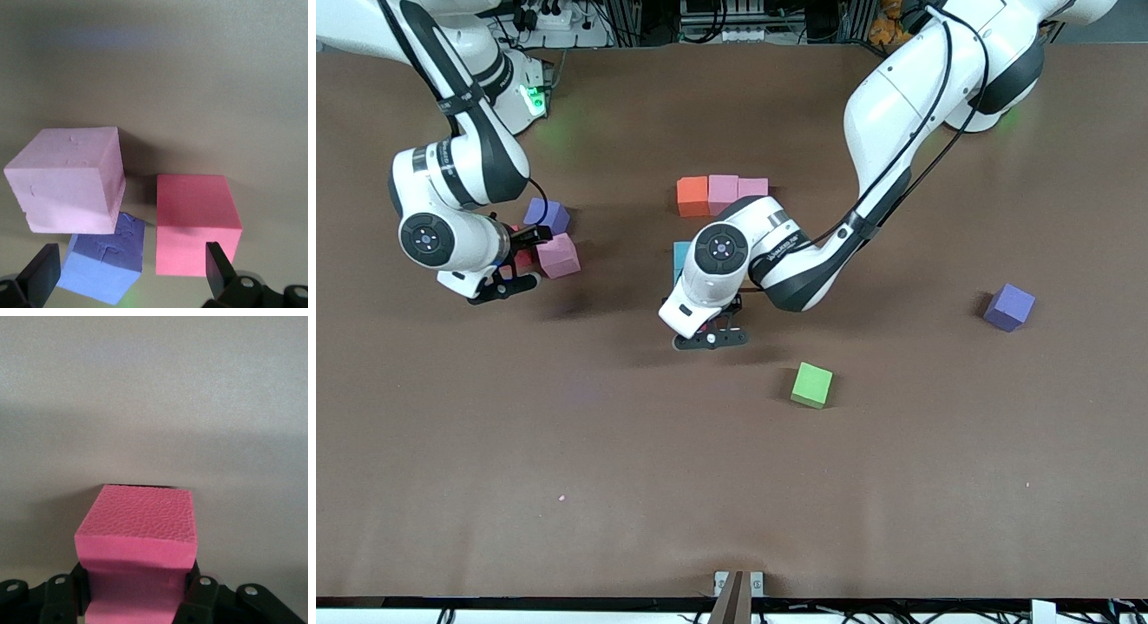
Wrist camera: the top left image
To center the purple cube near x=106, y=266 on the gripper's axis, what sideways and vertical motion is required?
Left: 2.4cm; down: 3.4cm

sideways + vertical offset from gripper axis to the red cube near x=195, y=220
Right: 4.3cm; up: 1.3cm

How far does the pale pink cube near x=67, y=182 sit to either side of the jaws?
Left: 4.1cm

